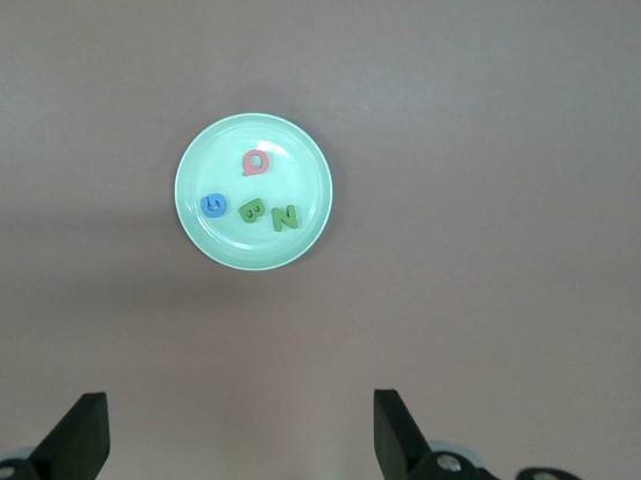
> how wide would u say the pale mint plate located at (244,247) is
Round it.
roughly 0.20 m
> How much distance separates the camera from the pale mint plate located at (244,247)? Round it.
roughly 0.60 m
